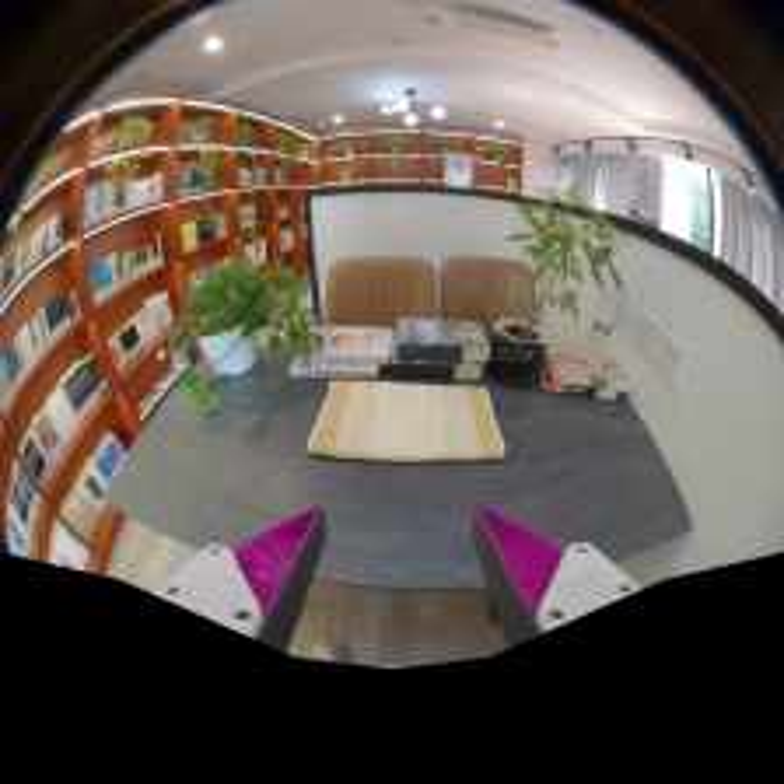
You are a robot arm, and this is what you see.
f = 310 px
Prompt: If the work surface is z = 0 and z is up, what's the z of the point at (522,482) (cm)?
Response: 0.0 cm

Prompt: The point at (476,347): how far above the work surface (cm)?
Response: 8.0 cm

